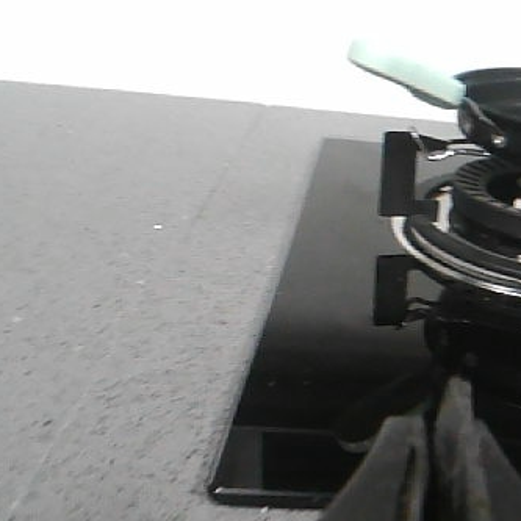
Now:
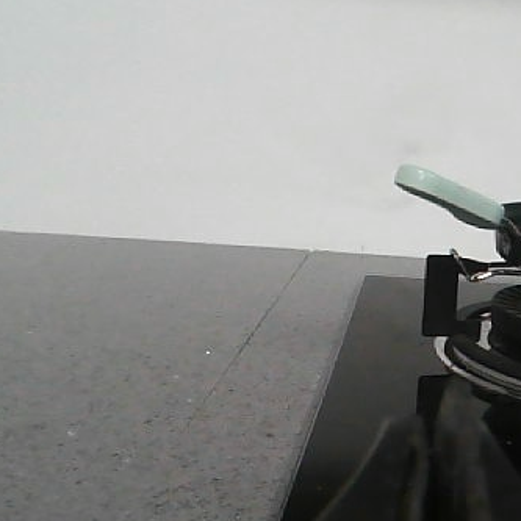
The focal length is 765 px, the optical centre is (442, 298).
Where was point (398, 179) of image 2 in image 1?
[351, 55]
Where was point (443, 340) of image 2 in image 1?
[401, 220]
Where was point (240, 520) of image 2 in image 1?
[193, 414]
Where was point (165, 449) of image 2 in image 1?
[115, 337]
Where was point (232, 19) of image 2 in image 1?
out of view
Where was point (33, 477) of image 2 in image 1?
out of view
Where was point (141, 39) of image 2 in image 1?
out of view
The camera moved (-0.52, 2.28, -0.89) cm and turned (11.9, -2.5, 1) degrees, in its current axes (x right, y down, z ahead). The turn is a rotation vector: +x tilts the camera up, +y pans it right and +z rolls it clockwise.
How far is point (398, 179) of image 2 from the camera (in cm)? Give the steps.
Match in image 1: (351, 55)
Lens distortion: small
Corrected for the turn = (351, 55) rotated by (-11.9, 2.5, -1) degrees = (385, 223)
Disparity in y = 223 - 179 = 44 px
Pixels from centre = 223 - 298 = -75 px
Depth = (focal length * move down - pixels from centre * move ahead) / disparity = (765 * 2.28 - (-75) * (-0.89)) / 44 = (1744.2 - 66.75) / 44 = 1677.45 / 44 = 38.1 cm
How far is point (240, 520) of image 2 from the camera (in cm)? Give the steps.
Match in image 1: (193, 414)
Lens distortion: small
Corrected for the turn = (193, 414) rotated by (-11.9, 2.5, -1) degrees = (220, 586)
Disparity in y = 586 - 520 = 66 px
Pixels from centre = 586 - 298 = 288 px
Depth = (focal length * move down - pixels from centre * move ahead) / disparity = (765 * 2.28 - 288 * (-0.89)) / 66 = (1744.2 - (-256.32)) / 66 = 2000.52 / 66 = 30.3 cm
